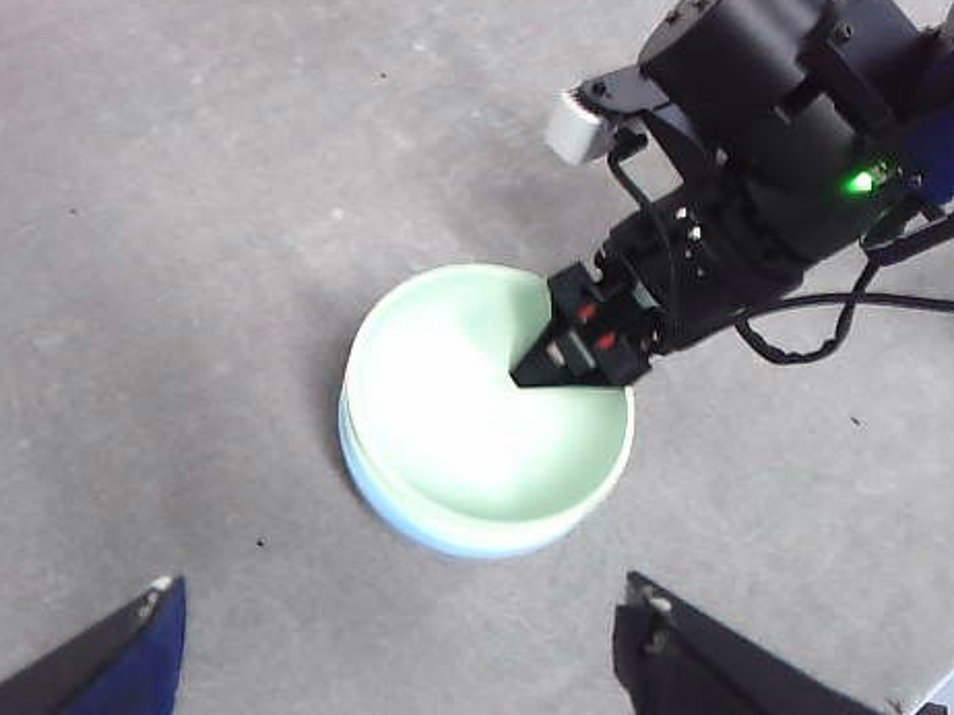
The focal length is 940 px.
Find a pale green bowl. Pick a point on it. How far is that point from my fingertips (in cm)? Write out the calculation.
Where the fingertips would meet: pixel (402, 608), depth ≈ 13.3 cm
Pale green bowl: pixel (482, 468), depth ≈ 46.7 cm
Forward = object depth - fingertip depth = 46.7 - 13.3 = 33.4 cm
Right of the fingertips ≈ 3.9 cm
Down from the fingertips ≈ -0.2 cm
Straight-line distance = √(forward² + right² + down²) = √(33.4² + 3.9² + (-0.2)²) = 33.6 cm
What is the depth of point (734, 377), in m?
0.564
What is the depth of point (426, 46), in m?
0.670
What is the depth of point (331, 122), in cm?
62.7
